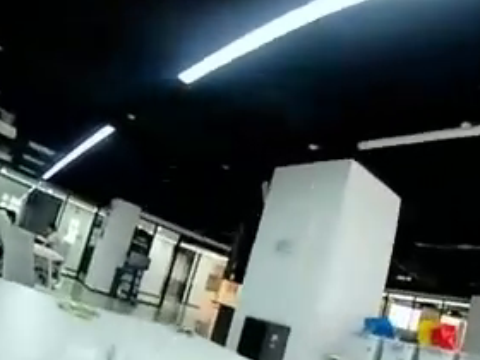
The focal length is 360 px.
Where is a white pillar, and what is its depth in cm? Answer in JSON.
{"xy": [318, 266], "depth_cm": 312.0}
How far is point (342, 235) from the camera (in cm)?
316.2
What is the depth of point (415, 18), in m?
1.81
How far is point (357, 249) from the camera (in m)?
3.31
